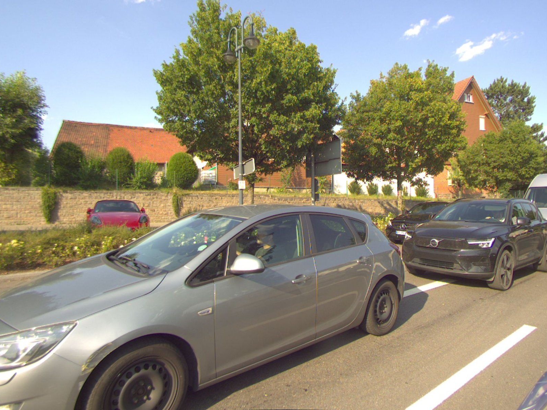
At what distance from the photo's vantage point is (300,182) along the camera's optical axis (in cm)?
2858

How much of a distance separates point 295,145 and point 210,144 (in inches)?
146

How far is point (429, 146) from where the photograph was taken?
17368mm

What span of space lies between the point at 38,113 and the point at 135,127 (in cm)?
2298

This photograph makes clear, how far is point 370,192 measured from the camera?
100 ft

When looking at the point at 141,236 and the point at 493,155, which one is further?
the point at 493,155

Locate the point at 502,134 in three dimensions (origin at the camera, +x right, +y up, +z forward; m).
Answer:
(15.77, 4.70, 22.78)

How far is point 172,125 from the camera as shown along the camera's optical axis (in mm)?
12800

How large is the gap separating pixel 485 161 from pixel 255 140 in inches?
707

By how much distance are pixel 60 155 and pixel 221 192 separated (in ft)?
31.3

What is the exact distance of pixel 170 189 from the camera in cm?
2278

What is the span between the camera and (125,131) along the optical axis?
4168 cm

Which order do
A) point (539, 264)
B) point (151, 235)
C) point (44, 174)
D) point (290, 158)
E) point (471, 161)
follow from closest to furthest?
point (151, 235) → point (539, 264) → point (290, 158) → point (44, 174) → point (471, 161)

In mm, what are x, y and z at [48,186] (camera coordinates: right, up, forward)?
(-12390, 1001, 19223)

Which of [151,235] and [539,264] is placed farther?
[539,264]

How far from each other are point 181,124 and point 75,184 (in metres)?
11.1

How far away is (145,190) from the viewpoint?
20.8 m

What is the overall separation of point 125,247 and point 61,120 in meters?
44.7

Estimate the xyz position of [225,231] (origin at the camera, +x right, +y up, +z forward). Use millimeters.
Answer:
(-414, -216, 2936)

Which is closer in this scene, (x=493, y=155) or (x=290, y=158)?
(x=290, y=158)

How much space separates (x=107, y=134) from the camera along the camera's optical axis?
3999 cm

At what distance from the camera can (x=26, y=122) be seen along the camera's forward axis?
1863cm

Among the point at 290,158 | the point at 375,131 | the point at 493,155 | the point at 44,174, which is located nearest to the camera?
the point at 290,158
